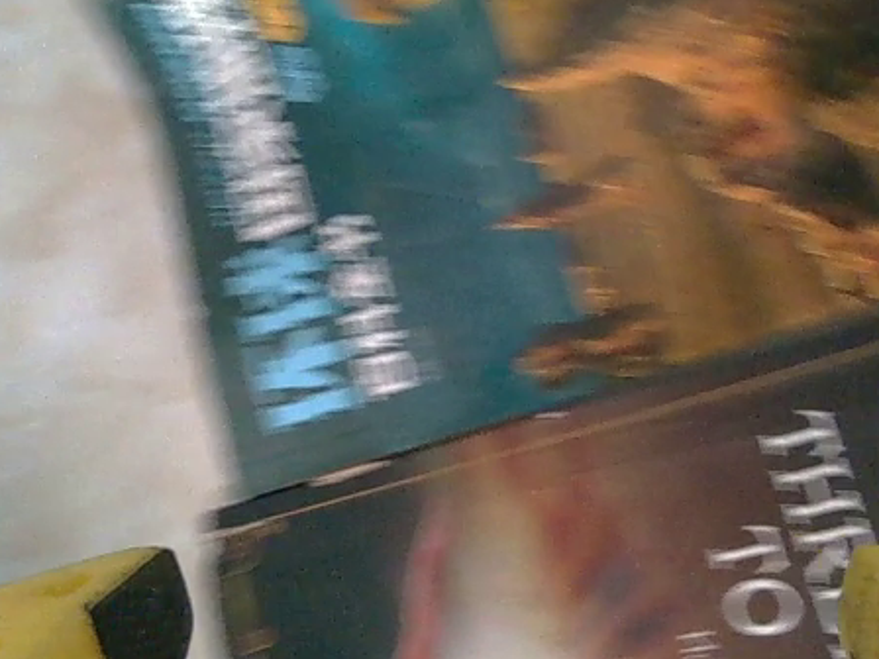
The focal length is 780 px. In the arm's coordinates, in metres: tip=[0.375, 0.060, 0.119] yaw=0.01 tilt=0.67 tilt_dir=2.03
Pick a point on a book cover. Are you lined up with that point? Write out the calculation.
Book cover: at (607, 575)
Where the gripper would land if lowered vertically: (643, 499)
Gap right in the picture ≈ -0.008 m
Gap up in the picture ≈ -0.017 m
Picture right, in the arm's axes = (cos(yaw), sin(yaw)) = (cos(0.01), sin(0.01)) = (1.000, 0.010)
Picture up, in the arm's axes = (-sin(yaw), cos(yaw)) = (-0.010, 1.000)
Move = gap right · picture right + gap up · picture up = -0.008 · (1.000, 0.010) + (-0.017) · (-0.010, 1.000) = (-0.008, -0.017) m
New position = tip + move = (0.375, 0.060) + (-0.008, -0.017) = (0.367, 0.043) m
Length of the move = √((-0.008)² + (-0.017)²) = 0.019 m
Lined up (within 0.02 m)? 0.019 < 0.02, so yes
